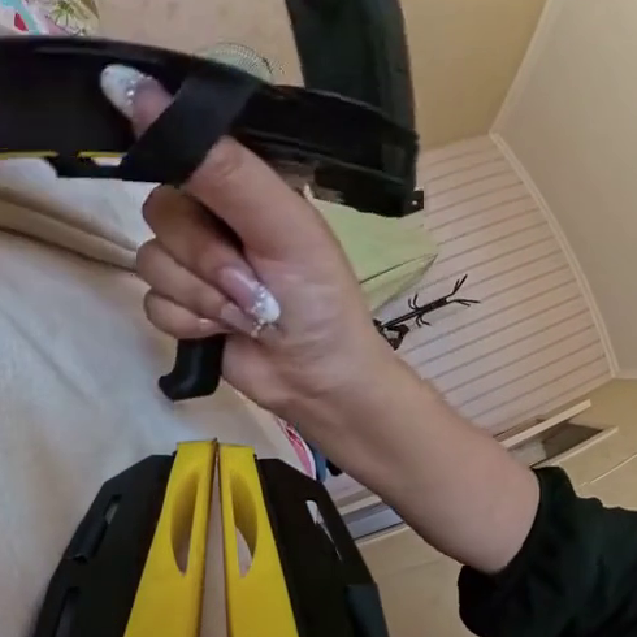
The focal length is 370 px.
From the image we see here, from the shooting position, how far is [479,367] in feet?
11.257

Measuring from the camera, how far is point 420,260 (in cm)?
329.5

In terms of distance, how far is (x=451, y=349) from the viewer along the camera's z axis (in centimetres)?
346.8

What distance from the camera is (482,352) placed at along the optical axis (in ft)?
11.330

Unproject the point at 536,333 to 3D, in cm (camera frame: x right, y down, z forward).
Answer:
(215.5, -1.0, 346.2)

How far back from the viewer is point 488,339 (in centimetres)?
347.0

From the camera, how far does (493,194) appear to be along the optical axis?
3707 millimetres

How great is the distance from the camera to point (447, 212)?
3663 millimetres

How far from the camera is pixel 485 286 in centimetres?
355.1

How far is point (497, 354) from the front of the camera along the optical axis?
344.6cm
